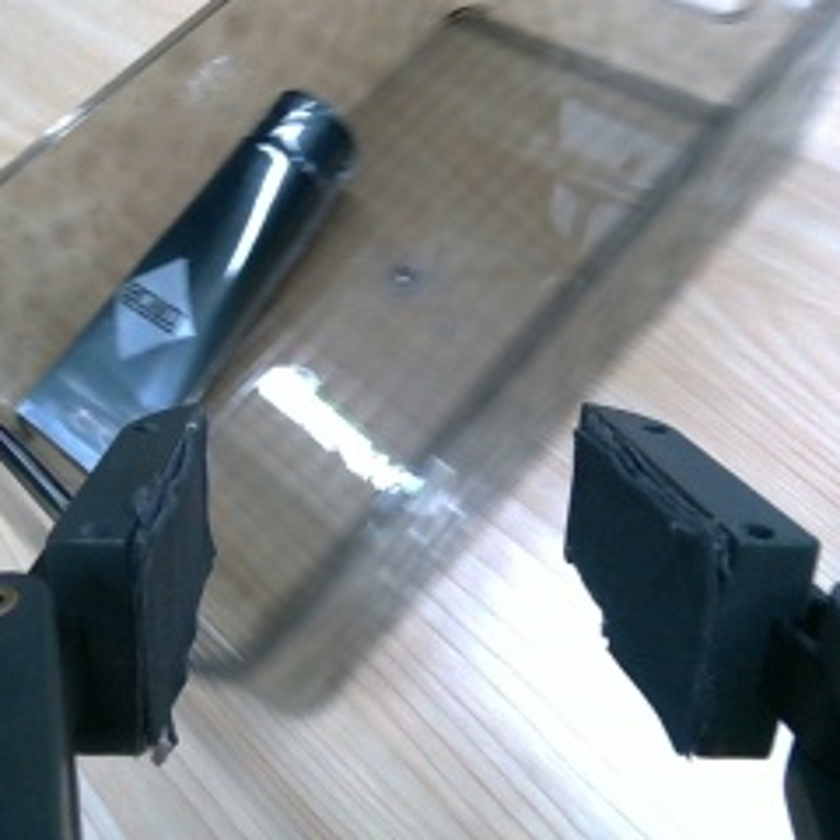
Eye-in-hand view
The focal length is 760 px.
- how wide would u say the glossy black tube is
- 4.2 cm.
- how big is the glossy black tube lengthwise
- 14.6 cm.
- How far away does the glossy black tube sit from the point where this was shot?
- 25.1 cm.
